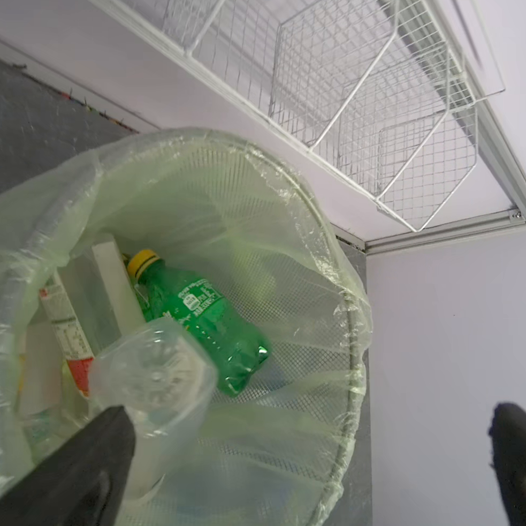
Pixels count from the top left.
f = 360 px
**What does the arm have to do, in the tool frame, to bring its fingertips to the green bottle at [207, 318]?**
The gripper should go 8.8cm left, 13.9cm down and 20.6cm forward.

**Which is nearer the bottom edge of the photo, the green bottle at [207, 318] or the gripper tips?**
The gripper tips are closer to the bottom edge than the green bottle at [207, 318].

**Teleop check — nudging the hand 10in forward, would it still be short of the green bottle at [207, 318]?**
No.

